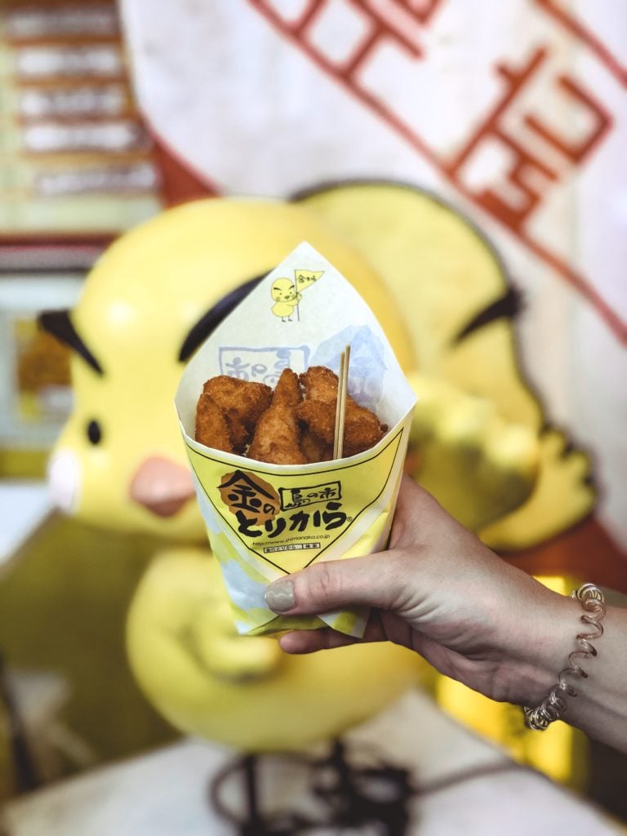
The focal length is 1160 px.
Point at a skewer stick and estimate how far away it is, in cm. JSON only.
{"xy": [341, 403], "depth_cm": 45.6}
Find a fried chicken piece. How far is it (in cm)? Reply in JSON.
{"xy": [280, 426], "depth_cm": 48.0}
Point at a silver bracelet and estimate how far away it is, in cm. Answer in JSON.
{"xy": [572, 669], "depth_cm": 51.1}
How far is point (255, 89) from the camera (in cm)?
74.6
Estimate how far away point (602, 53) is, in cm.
69.9
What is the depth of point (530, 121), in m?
0.723
